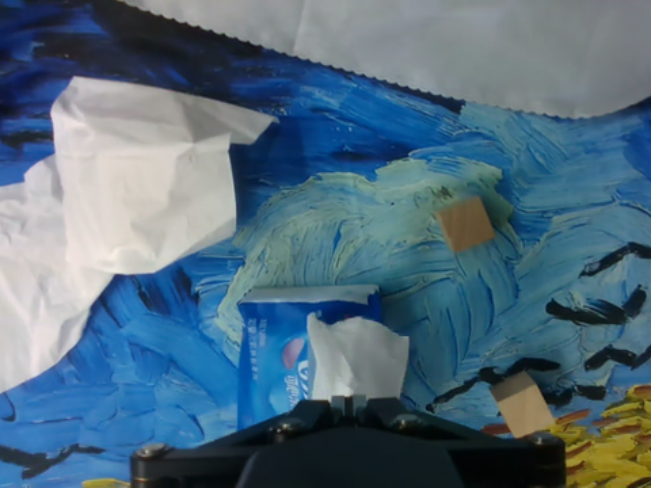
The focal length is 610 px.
From the camera, how far is the spot at pixel (266, 255)?
[A] 0.86 m
[B] 0.22 m
[C] 0.43 m
Answer: C
Depth estimate for the spot at pixel (326, 153), please.
[A] 0.87 m
[B] 0.42 m
Answer: B
depth of the spot at pixel (12, 435)
[A] 0.73 m
[B] 0.45 m
Answer: B
Let me check the distance from the spot at pixel (266, 255) to the spot at pixel (361, 103).
[A] 0.17 m
[B] 0.12 m
[C] 0.34 m
[D] 0.24 m
Answer: B
What's the straight distance from the spot at pixel (166, 248) over to the spot at pixel (12, 435)?
[A] 0.20 m
[B] 0.07 m
[C] 0.12 m
Answer: A
